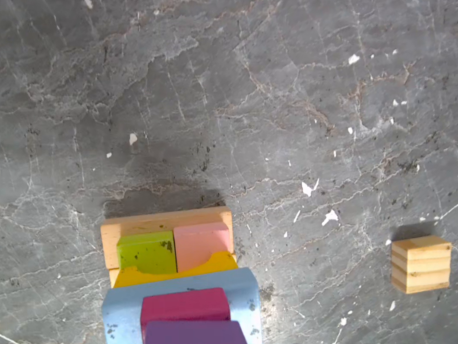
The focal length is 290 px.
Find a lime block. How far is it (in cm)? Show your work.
Position in the image: (146, 252)
Edges: (118, 256), (175, 251)
Size in the image = √((175 - 118)² + (256 - 251)²) = 57 px
Real size ≈ 2.9 cm
Depth = focal length · real size / size in the image = 290 · 2.9 / 57 = 14.8 cm
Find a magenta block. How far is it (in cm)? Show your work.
Position in the image: (184, 306)
Edges: (140, 320), (227, 299)
Size in the image = √((227 - 140)² + (320 - 299)²) = 89 px
Real size ≈ 3.0 cm
Depth = focal length · real size / size in the image = 290 · 3.0 / 89 = 9.8 cm
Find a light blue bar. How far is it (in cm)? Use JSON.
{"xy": [245, 297], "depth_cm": 11.2}
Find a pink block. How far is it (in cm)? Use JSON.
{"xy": [202, 243], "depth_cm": 15.3}
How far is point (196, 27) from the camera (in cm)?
16.1
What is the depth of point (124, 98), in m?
0.165
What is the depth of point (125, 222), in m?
0.166
